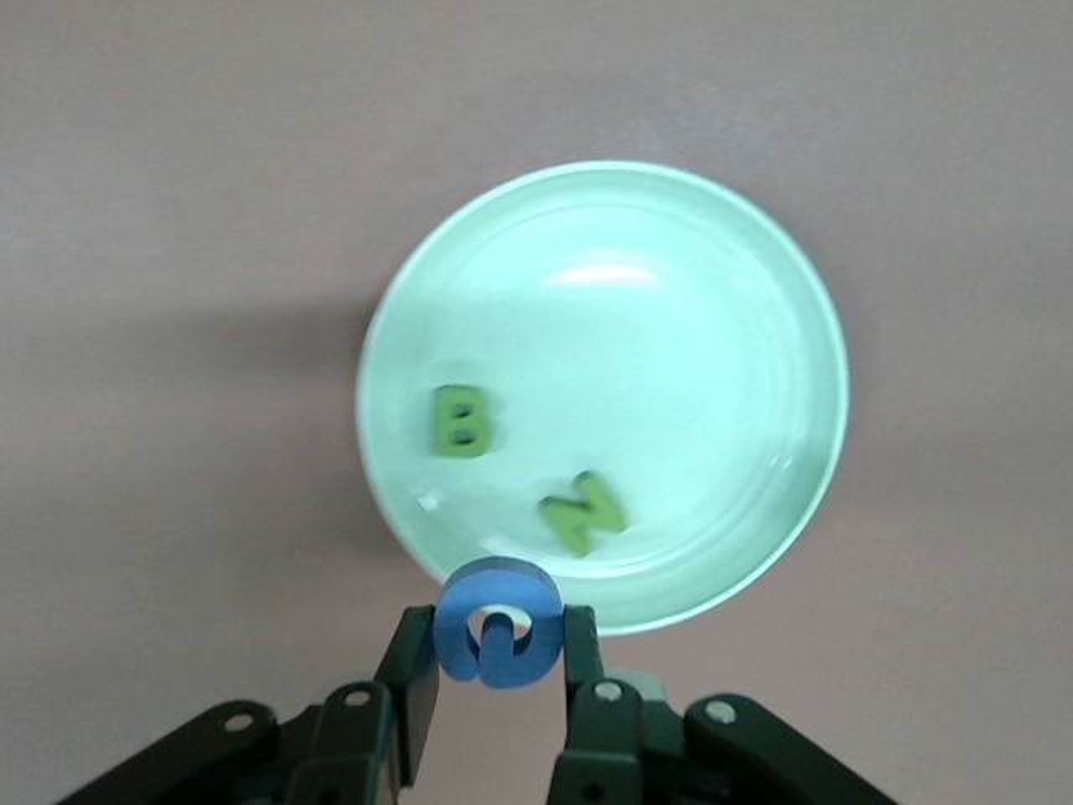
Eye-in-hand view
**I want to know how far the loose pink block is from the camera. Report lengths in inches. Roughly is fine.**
no loose pink block visible

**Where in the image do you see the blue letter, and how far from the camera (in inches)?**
<497, 624>, 6 inches

